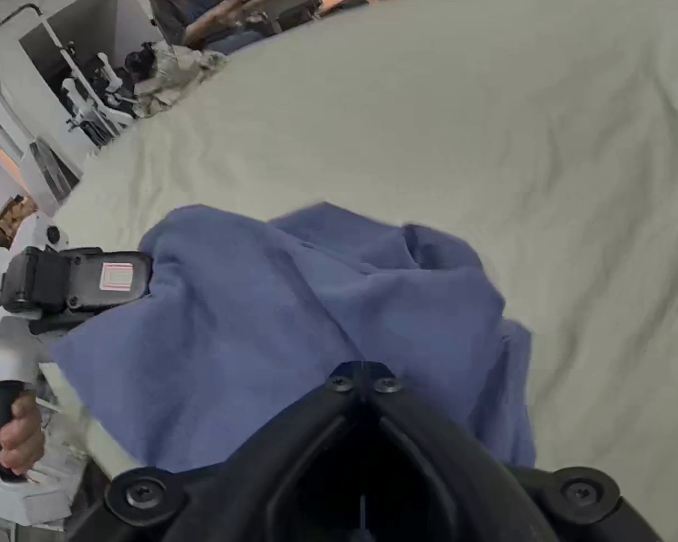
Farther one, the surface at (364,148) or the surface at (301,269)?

I'd go with the surface at (364,148).

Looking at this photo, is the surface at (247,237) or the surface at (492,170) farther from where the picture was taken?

The surface at (247,237), by depth.

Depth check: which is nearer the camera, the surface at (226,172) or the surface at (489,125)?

the surface at (489,125)

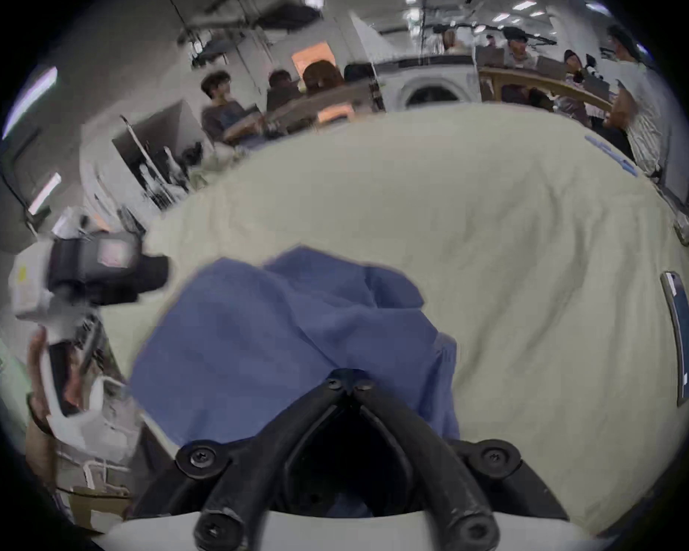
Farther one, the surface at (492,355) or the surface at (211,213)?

I'd go with the surface at (211,213).

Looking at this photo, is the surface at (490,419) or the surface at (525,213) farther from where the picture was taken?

The surface at (525,213), by depth.

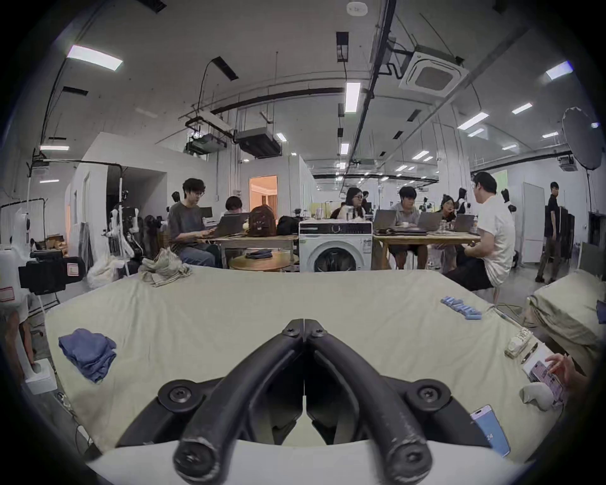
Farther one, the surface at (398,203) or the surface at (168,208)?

I'd go with the surface at (168,208).

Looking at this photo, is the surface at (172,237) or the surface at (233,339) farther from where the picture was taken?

The surface at (172,237), by depth.

